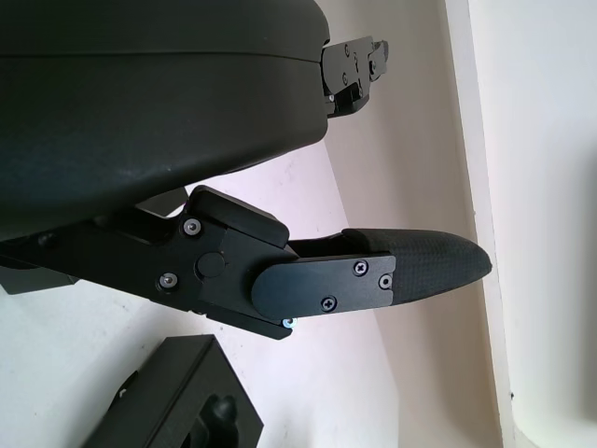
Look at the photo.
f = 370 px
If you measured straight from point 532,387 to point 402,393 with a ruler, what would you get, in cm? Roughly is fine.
25
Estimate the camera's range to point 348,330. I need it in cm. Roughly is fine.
54
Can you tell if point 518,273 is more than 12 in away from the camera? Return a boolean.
True
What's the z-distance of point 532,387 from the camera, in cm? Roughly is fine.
65
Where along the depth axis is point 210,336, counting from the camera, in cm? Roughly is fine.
21
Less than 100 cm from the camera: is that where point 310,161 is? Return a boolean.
True
